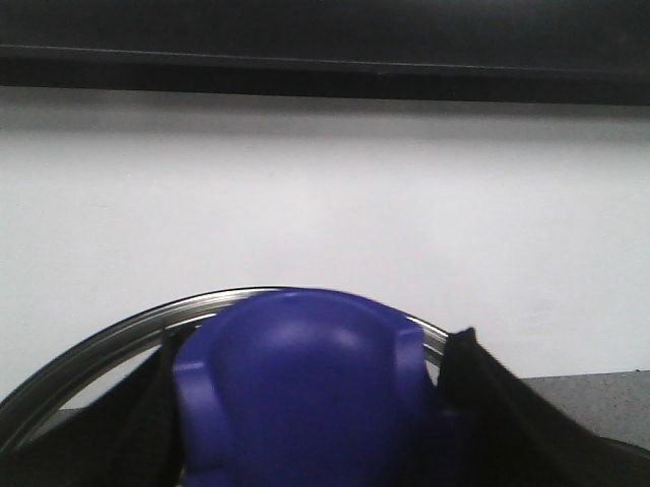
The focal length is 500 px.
How do the spot at pixel x=439, y=429 and the spot at pixel x=373, y=264 compare, which is closer to the camera? Reply in plain English. Answer: the spot at pixel x=439, y=429
Is it the case that the spot at pixel x=201, y=410 lies farther from the camera than the spot at pixel x=148, y=254? Answer: nope
What is the distance between the camera and the spot at pixel x=234, y=116? Reply in plain English. Answer: It's roughly 14.1 in from the lens.
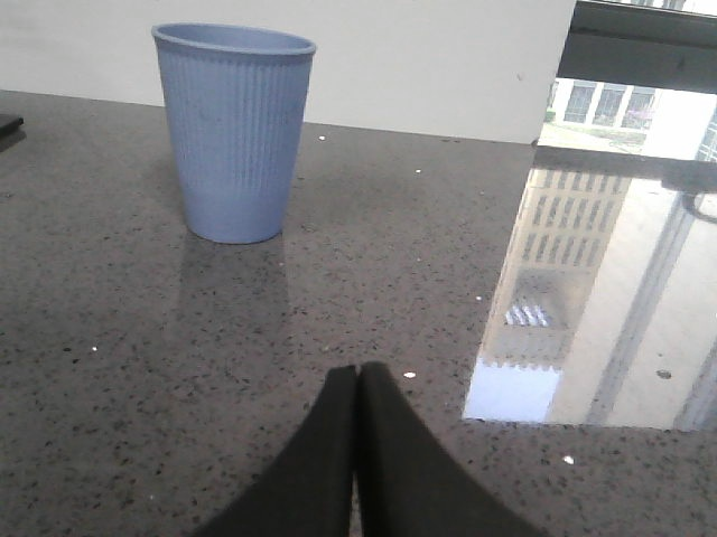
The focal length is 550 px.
How do the spot at pixel x=186, y=335 and the spot at pixel x=26, y=130 compare, which is closer to the camera? Reply in plain English. Answer: the spot at pixel x=186, y=335
Is it the case that the spot at pixel x=289, y=85 lies farther from the camera than the spot at pixel x=36, y=462? Answer: yep
What is the distance between the camera and the spot at pixel x=319, y=242? Reply in plain English. Answer: It's roughly 13.0 in from the lens.
